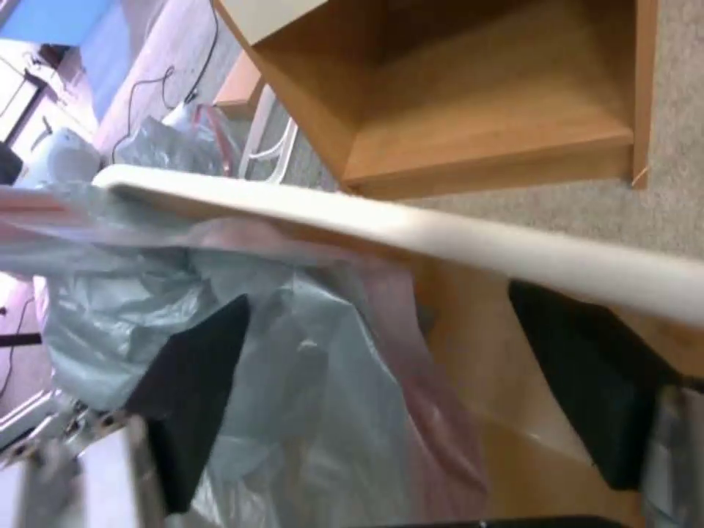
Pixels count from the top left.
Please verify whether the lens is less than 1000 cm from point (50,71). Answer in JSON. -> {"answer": true}
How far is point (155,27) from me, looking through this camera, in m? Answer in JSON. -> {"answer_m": 1.981}
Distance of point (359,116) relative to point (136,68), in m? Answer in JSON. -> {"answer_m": 1.820}
